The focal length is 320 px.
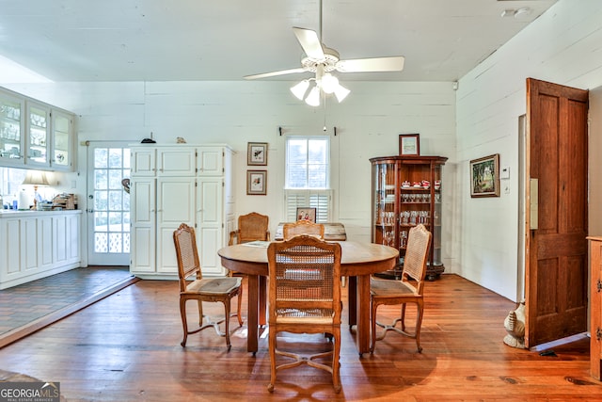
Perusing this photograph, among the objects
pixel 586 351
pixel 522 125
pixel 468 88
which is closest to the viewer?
pixel 586 351

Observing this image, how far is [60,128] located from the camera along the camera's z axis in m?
5.07

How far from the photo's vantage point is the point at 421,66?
456cm

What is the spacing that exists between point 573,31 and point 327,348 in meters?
3.57

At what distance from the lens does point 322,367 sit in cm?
205

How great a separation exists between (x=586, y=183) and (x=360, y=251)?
2.03 m

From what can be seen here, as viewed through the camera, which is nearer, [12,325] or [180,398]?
[180,398]

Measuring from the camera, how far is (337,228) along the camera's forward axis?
15.6 feet

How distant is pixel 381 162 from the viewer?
15.9 feet

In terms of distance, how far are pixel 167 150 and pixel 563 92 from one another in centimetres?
455

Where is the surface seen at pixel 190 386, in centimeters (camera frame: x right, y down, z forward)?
(-70, 118, 202)

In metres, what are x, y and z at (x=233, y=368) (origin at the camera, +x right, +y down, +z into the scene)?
(-0.47, 1.18, 2.24)

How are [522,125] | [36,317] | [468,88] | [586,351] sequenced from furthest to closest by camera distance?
[468,88] > [522,125] > [36,317] > [586,351]

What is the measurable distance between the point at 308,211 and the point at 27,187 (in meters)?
4.52

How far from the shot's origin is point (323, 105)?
204 inches

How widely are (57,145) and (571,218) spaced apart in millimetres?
6654

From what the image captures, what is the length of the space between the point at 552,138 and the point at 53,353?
4242 millimetres

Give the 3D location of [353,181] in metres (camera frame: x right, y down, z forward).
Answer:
(0.85, -0.32, 5.19)

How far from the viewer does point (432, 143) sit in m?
5.18

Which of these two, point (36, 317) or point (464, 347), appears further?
point (36, 317)

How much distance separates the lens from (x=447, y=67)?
459 cm

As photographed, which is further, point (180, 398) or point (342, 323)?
point (342, 323)

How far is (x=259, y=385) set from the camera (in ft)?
6.68
